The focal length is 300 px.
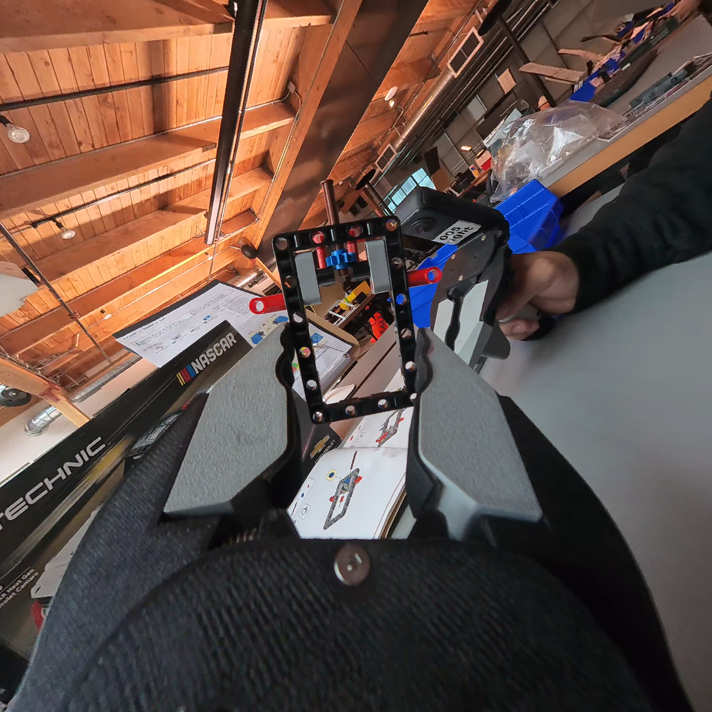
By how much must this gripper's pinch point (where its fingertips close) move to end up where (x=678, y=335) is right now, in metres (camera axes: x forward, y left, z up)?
(0.056, -0.225, -0.001)

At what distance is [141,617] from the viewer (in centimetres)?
4.4

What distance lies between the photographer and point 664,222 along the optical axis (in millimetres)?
250

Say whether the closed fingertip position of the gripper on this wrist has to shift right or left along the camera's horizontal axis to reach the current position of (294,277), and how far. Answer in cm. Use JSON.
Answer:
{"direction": "left", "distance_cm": 2.7}

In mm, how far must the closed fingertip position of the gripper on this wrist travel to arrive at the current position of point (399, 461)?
203

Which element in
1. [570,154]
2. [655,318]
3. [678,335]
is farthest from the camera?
[570,154]

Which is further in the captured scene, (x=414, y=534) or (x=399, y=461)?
(x=399, y=461)

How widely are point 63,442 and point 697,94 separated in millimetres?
931

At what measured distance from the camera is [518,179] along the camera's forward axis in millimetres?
701

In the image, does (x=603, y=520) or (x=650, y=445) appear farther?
(x=650, y=445)

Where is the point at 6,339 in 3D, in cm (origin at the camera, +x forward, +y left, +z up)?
(399.4, 467.3, 22.1)

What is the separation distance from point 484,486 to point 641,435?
17.6cm

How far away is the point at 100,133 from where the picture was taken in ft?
9.365

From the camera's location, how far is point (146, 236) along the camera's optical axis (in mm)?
4178

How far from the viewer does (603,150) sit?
0.500 meters

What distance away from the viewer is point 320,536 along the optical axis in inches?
12.36

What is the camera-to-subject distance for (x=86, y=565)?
0.053m

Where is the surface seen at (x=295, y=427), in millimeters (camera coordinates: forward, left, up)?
(81, 16, -19)

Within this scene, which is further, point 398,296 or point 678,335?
point 678,335

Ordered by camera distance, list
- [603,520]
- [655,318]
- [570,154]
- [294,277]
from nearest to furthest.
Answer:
[603,520] < [294,277] < [655,318] < [570,154]

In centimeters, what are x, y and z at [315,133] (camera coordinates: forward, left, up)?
(456.2, 62.0, 340.1)

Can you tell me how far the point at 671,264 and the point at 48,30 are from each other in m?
3.292

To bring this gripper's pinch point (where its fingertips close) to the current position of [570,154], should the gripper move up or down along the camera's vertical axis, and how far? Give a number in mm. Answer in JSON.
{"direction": "up", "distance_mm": 401}

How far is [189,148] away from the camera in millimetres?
3465

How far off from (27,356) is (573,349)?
22.592 feet

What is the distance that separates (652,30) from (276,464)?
327.9 cm

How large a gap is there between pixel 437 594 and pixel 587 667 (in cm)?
2.0
